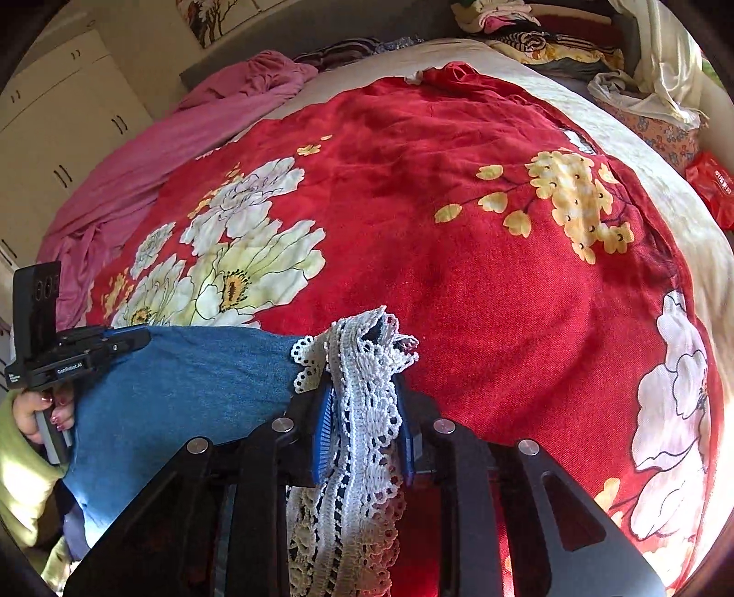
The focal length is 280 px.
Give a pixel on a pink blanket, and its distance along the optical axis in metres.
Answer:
(183,137), 0.590 metres

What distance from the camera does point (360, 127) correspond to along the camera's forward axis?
30.0 centimetres

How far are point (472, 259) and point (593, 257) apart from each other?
7.4 centimetres

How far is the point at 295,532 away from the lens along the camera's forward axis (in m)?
0.070

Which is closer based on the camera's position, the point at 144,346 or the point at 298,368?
the point at 298,368

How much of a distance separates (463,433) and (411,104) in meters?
0.354

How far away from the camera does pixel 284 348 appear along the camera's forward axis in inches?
5.23

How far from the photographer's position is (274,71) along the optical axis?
0.787 meters

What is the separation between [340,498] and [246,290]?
158 millimetres

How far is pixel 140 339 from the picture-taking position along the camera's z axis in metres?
0.172

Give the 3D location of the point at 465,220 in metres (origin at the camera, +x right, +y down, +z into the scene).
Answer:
(0.052, -0.042, 0.135)

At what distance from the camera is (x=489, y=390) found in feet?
0.314

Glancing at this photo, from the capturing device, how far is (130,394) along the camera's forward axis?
144 millimetres

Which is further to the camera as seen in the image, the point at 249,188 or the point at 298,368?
the point at 249,188

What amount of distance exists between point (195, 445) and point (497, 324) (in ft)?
0.380

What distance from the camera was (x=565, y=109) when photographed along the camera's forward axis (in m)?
0.220

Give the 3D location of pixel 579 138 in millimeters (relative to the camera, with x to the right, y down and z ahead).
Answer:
(186, -141, 159)

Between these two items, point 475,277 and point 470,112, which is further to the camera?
point 470,112
